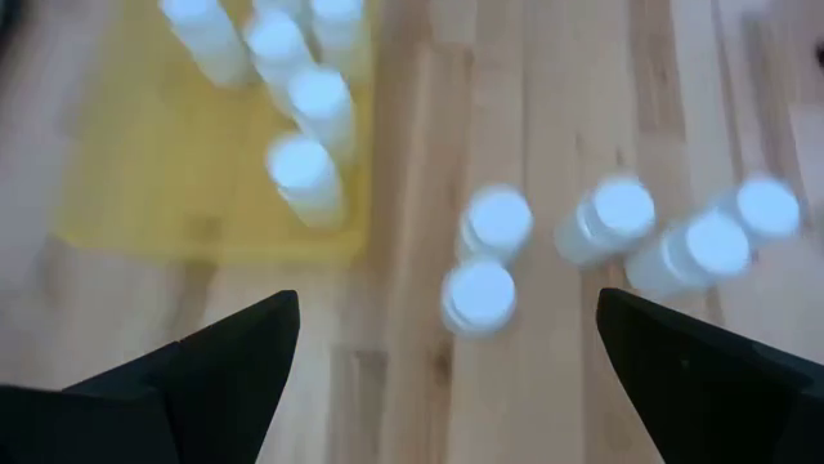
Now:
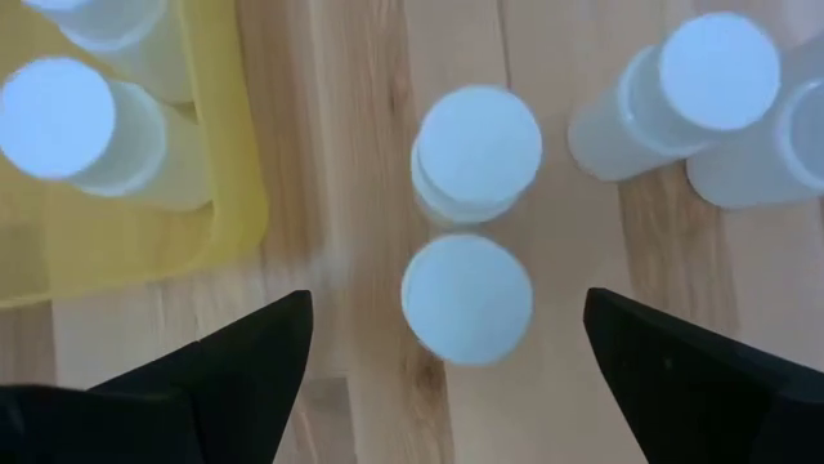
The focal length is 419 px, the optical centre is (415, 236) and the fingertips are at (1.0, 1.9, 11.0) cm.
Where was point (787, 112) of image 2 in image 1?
[665, 240]
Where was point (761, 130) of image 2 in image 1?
[654, 247]
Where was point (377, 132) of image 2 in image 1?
[439, 207]
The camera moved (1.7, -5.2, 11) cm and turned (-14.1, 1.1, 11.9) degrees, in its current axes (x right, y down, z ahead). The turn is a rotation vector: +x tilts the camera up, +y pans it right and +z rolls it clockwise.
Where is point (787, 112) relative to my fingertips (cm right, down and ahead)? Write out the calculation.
In image 1: (665, 240)
Lens distortion: small
Without the rotation = (665, 240) rotated by (14.1, -1.1, -11.9) degrees = (649, 83)
Disparity in x = 649 - 787 = -138 px
Pixels from centre = 649 - 415 = 234 px
Depth = (focal length * move right - pixels from centre * move ahead) / disparity = (419 * 1.7 - 234 * 11) / (-138) = (712.3 - 2574) / (-138) = -1861.7 / (-138) = 13.5 cm
Right of the camera ~ 12.2 cm
Down from the camera ~ -4.1 cm
From the fingertips = (right, down, depth) - fingertips = (12.2, -4.1, 13.5) - (1.0, 1.9, 11.0) = (11.2, -6.0, 2.5) cm
Would the fingertips close on that exact spot? no
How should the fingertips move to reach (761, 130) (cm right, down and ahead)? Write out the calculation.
In image 1: (654, 247)
Lens distortion: small
Without the rotation = (654, 247) rotated by (14.1, -1.1, -11.9) degrees = (639, 93)
Disparity in x = 639 - 761 = -122 px
Pixels from centre = 639 - 415 = 224 px
Depth = (focal length * move right - pixels from centre * move ahead) / disparity = (419 * 1.7 - 224 * 11) / (-122) = (712.3 - 2464) / (-122) = -1751.7 / (-122) = 14.4 cm
Right of the camera ~ 12.1 cm
Down from the camera ~ -3.7 cm
From the fingertips = (right, down, depth) - fingertips = (12.1, -3.7, 14.4) - (1.0, 1.9, 11.0) = (11.1, -5.6, 3.4) cm
Would the fingertips close on that exact spot? no
